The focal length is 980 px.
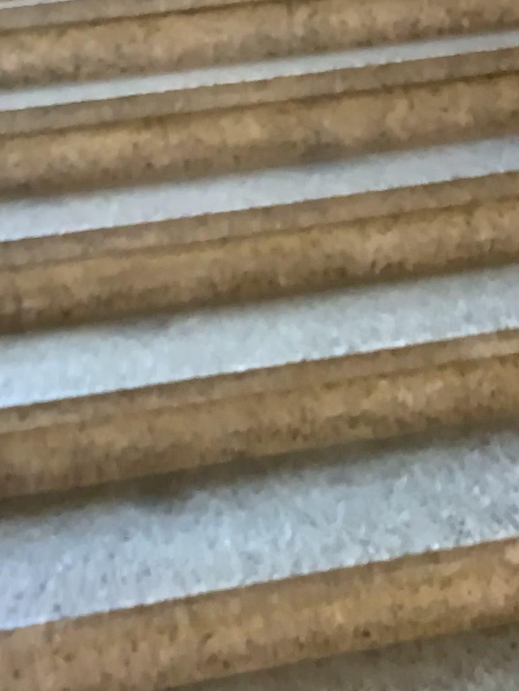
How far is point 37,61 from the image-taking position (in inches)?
84.4

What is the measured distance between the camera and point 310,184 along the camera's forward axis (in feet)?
5.90

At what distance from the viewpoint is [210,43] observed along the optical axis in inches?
85.0

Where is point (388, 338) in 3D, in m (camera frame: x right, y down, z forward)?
(0.20, -0.01, 1.50)

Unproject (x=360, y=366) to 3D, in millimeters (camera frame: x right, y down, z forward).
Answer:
(154, 32, 1489)

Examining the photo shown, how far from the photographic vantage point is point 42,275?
5.58 ft

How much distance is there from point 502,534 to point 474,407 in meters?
0.33

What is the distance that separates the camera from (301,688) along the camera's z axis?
1267mm

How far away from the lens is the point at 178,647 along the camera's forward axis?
1.28 metres

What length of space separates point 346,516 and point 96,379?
429 millimetres

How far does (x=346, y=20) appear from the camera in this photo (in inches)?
86.6

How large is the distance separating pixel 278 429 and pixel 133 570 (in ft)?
1.17

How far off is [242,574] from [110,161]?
3.26 feet

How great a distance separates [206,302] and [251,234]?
150 millimetres

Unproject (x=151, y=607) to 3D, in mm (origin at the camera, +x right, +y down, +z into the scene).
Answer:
(-138, 334, 1242)

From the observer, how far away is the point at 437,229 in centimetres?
173

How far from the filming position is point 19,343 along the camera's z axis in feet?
5.52
